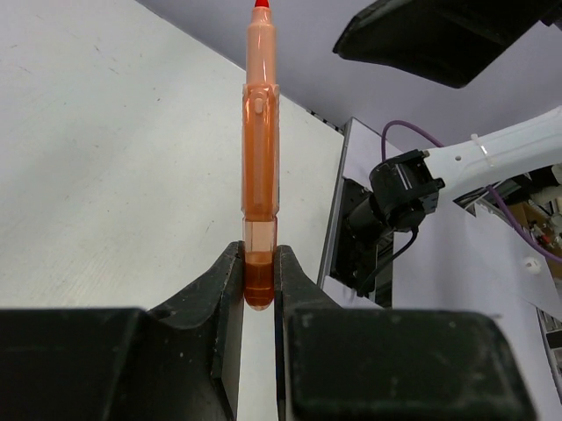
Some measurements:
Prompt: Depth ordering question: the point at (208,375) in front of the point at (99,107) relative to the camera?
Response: yes

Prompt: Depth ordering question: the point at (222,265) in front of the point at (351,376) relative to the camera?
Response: no

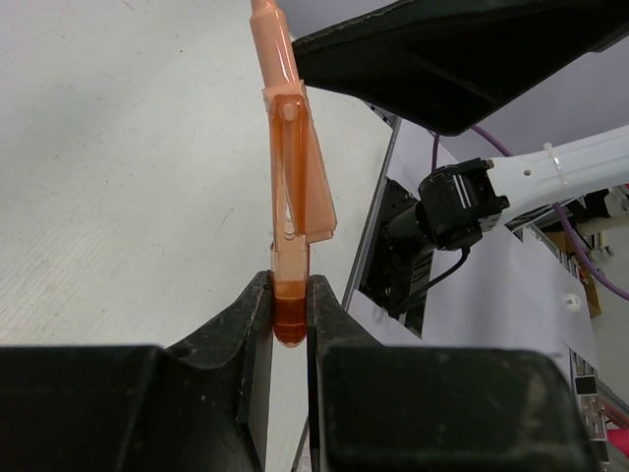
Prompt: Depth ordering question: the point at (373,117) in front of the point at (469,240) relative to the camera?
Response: no

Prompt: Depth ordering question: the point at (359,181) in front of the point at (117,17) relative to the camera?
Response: no

